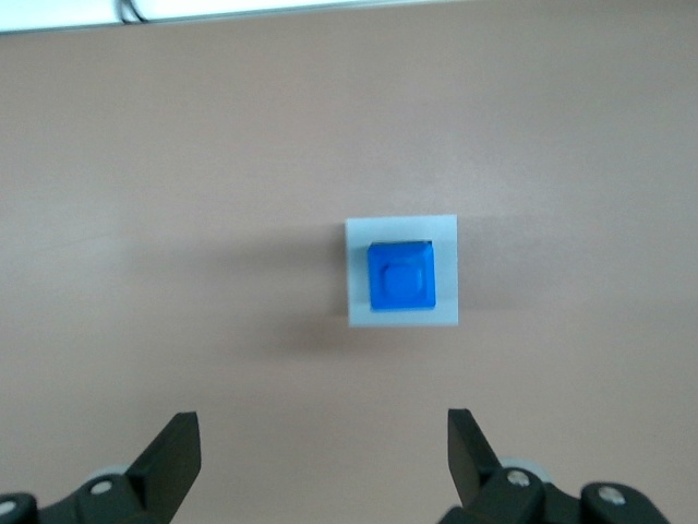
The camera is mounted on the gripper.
The distance between the lens and pixel (472, 487) is 4.2 inches.
Pixel (257, 235) appears at a camera distance of 17.2 inches.
From pixel (168, 235) to pixel (211, 476) it is 10.5 inches.
From the lens, pixel (296, 64) is about 16.6 inches away.
In camera coordinates, pixel (168, 235) has a depth of 17.5 inches.
As far as I can tell, pixel (302, 51) is 16.6 inches from the camera.
